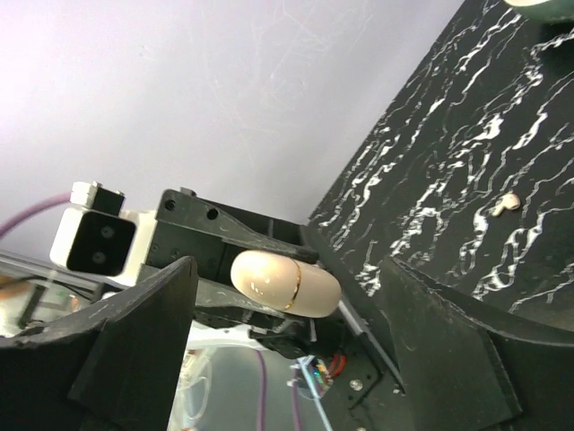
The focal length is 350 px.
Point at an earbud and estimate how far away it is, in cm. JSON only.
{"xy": [288, 285], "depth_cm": 14.5}
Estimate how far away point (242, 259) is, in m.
0.163
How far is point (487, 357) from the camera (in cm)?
6.6
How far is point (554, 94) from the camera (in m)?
0.427
